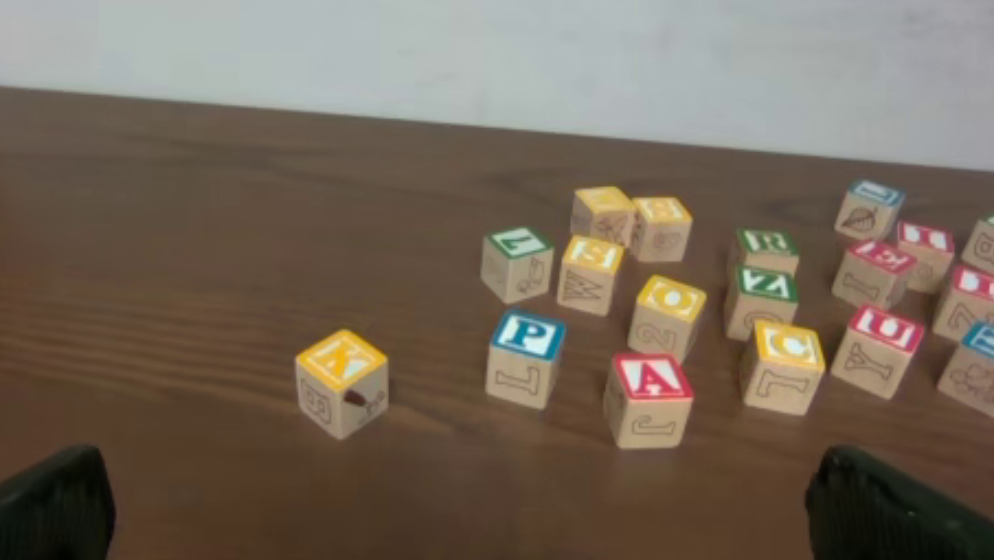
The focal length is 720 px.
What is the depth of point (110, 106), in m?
0.626
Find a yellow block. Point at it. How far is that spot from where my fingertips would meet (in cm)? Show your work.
Where the fingertips would meet: at (447, 488), depth ≈ 9.5 cm
Yellow block: at (341, 359), depth ≈ 31.1 cm
Ahead = object depth - fingertip depth = 31.1 - 9.5 = 21.6 cm
Right of the fingertips ≈ -4.9 cm
Down from the fingertips ≈ 2.0 cm
Total distance = √(ahead² + right² + down²) = √(21.6² + (-4.9)² + 2.0²) = 22.2 cm
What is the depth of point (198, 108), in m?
0.630
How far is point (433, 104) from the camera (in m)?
0.618
